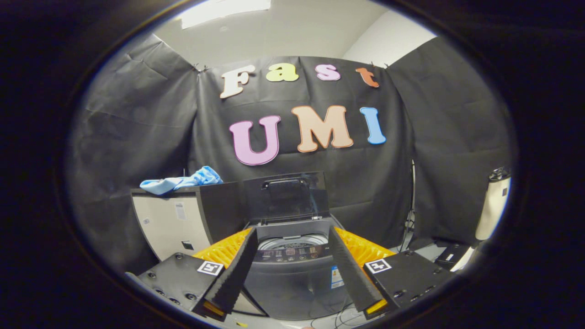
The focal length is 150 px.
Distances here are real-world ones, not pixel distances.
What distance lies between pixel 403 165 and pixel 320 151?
612 millimetres

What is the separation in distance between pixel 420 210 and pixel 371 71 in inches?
52.93

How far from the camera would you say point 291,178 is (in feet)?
2.02

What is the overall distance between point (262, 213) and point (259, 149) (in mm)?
405

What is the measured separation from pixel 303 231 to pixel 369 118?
86.2 cm

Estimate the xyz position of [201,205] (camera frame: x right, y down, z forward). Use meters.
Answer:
(-0.234, 0.100, 0.309)

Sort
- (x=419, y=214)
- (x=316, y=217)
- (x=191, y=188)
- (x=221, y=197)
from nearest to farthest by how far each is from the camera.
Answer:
1. (x=191, y=188)
2. (x=221, y=197)
3. (x=316, y=217)
4. (x=419, y=214)

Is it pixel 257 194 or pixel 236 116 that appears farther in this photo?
pixel 236 116

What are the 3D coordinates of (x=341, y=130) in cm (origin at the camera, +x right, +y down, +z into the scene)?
(26.5, -26.9, 81.7)

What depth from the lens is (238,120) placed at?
816mm

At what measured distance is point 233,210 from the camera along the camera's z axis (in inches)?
19.84

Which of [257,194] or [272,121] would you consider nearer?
[257,194]

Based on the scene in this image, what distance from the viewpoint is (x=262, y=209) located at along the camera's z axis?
1.986ft

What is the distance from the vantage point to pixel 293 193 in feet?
2.01

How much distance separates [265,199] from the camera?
60.9 cm

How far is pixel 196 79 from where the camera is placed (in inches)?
29.89

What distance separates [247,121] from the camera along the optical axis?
2.669 ft

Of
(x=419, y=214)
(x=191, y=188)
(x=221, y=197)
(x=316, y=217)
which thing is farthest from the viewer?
(x=419, y=214)

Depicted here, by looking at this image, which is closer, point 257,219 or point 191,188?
point 191,188

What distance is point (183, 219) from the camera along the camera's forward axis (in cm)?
30.1

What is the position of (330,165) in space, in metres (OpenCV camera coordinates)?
(0.191, -0.032, 0.813)

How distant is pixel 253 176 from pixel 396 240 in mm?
1163

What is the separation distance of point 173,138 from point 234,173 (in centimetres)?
45.9
